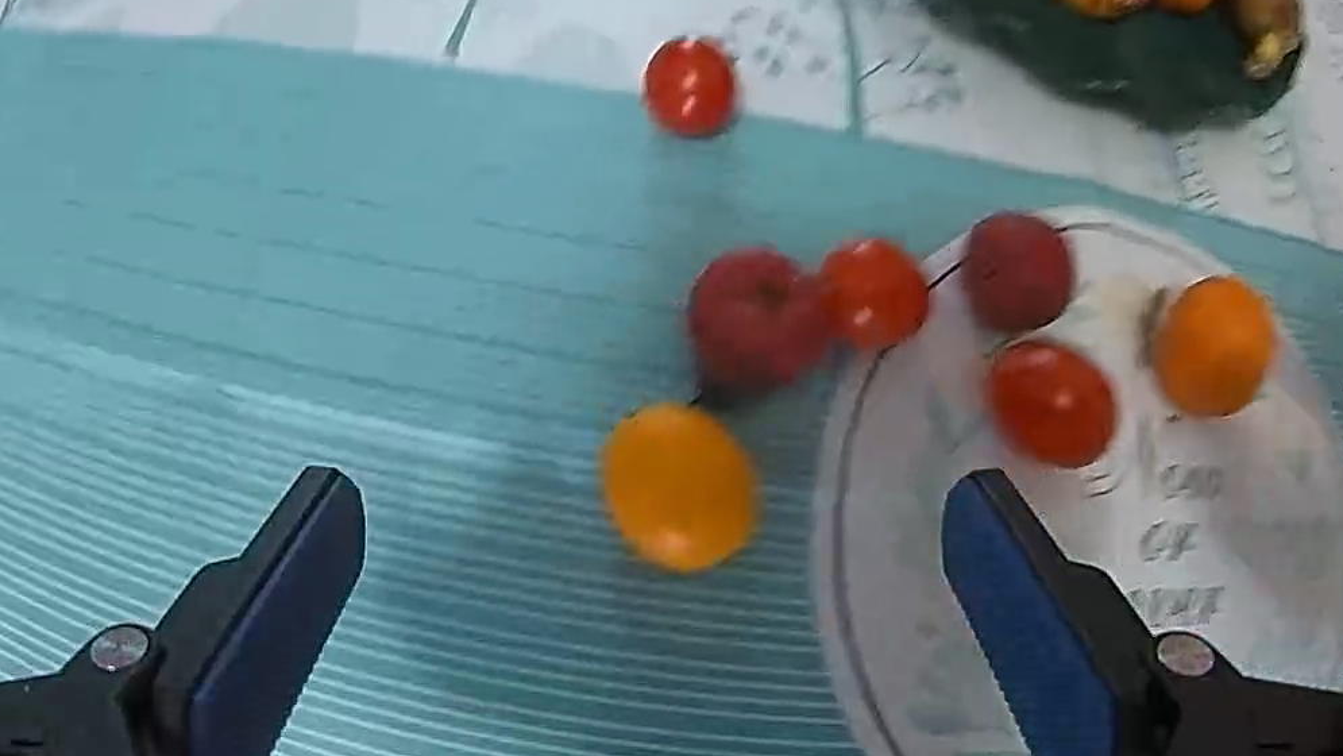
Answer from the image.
Prompt: Can I get the width of the small orange @ x=679, y=486?
Response: 1.2 inches

Prompt: Width across the lone tomato @ x=690, y=88, please.
Response: 1.1 inches

Prompt: Which one is closer up, the small orange @ x=679, y=486 or the lone tomato @ x=690, y=88?
Response: the small orange

Prompt: I want to know how far the dark red fruit @ x=753, y=317 is from the camera.
Response: 7.3 inches

